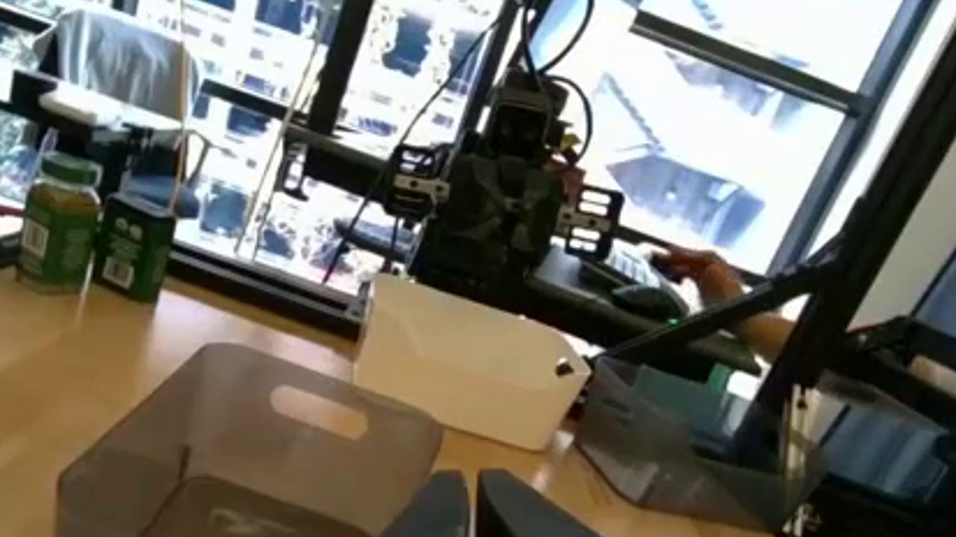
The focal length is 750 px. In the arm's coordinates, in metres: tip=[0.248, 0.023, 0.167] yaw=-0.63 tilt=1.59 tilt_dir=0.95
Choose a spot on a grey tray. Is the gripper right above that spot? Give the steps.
Grey tray: at (234, 471)
Where the gripper would land: below the picture
Gap right in the picture ≈ -0.057 m
Gap up in the picture ≈ 0.302 m
Picture right, in the arm's axes = (cos(yaw), sin(yaw)) = (cos(-0.63), sin(-0.63)) = (0.808, -0.589)
Picture up, in the arm's axes = (-sin(yaw), cos(yaw)) = (0.589, 0.808)
Move = gap right × picture right + gap up × picture up = -0.057 × (0.808, -0.589) + 0.302 × (0.589, 0.808) = (0.132, 0.278) m
Target = tip + move = (0.248, 0.023) + (0.132, 0.278) = (0.380, 0.301) m
Distance to move = √(0.132² + 0.278²) = 0.308 m
Lined up (within 0.02 m)? 0.308 ≥ 0.02, so no
